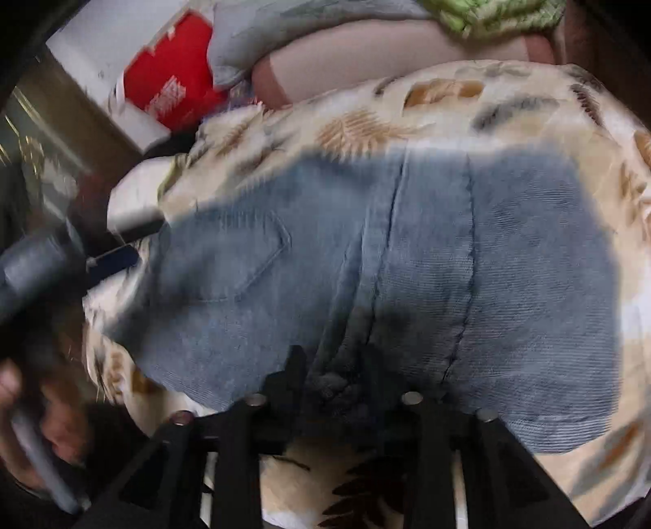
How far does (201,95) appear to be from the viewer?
19.46 inches

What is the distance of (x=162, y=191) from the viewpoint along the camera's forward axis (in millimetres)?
480

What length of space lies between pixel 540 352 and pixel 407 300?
7.9cm

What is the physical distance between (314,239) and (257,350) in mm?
90

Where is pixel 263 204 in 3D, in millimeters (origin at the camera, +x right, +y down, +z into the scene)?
(-67, -82, 238)

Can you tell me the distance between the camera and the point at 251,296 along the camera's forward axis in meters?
0.173

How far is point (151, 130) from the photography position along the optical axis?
0.871 metres

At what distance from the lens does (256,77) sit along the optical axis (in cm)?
48.2

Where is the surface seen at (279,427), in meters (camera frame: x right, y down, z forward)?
(-0.016, 0.046, 0.071)

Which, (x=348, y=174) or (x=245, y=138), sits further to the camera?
(x=245, y=138)

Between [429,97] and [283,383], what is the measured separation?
0.388m

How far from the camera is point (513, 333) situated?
0.324 feet

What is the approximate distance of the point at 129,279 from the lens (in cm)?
33.7

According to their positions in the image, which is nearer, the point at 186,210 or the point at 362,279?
the point at 362,279

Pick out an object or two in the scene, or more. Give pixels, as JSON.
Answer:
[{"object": "jeans", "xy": [407, 264]}]

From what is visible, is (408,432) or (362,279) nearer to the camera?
(408,432)

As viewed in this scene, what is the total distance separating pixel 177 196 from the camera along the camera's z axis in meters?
0.366

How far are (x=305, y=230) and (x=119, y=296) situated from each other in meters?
0.397
